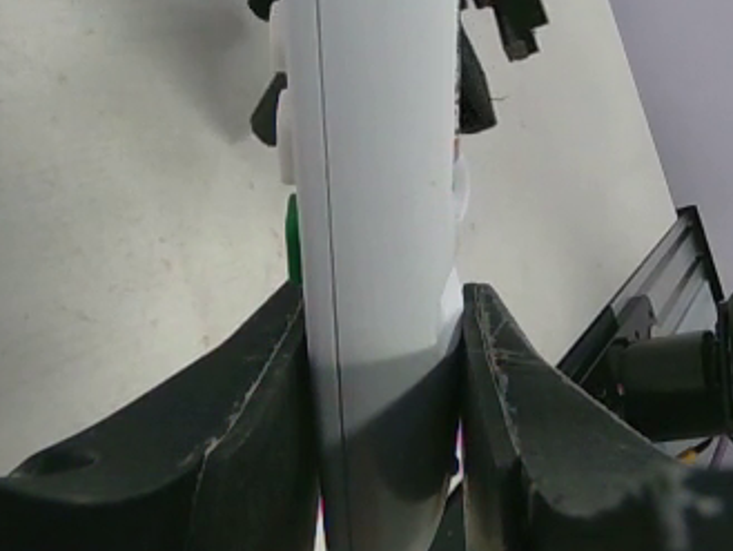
Any idea how far the surface at (128, 398) is from the surface at (391, 315) (centimeters)?
Answer:
16.4 cm
The surface at (128, 398) — depth (centimeters)?
Answer:
25.1 cm
Estimate the distance from the camera to the surface at (395, 45). Answer in centimeters.
Answer:
8.7 cm
Determine whether the surface at (348, 233) is positioned at a distance of less than 6.5 cm from the camera. Answer yes or no.
Answer:
no
